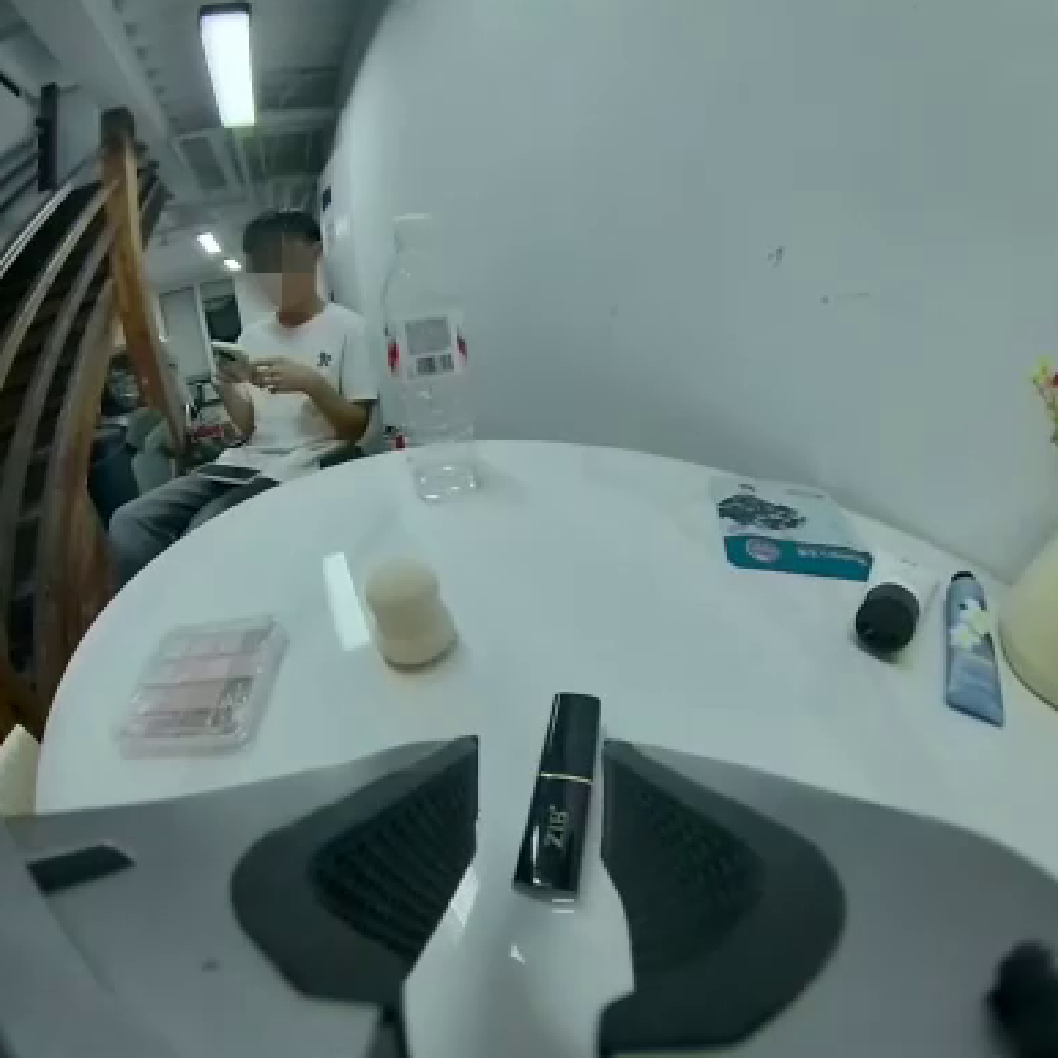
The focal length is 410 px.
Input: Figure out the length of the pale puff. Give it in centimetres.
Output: 5.6 cm
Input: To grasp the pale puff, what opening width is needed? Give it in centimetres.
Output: 3.6 cm
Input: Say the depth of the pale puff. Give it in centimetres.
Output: 18.2 cm
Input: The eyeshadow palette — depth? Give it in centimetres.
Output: 18.1 cm
